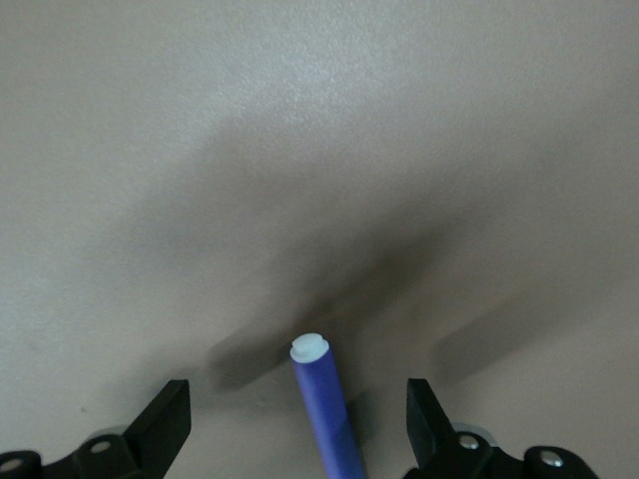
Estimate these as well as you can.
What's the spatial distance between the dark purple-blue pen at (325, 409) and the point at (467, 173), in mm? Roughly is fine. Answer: around 101 mm
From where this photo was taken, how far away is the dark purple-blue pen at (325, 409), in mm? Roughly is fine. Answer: around 146 mm
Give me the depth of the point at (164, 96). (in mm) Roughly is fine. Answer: around 128 mm
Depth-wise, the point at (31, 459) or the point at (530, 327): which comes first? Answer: the point at (31, 459)
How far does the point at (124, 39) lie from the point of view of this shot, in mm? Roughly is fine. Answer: around 124 mm
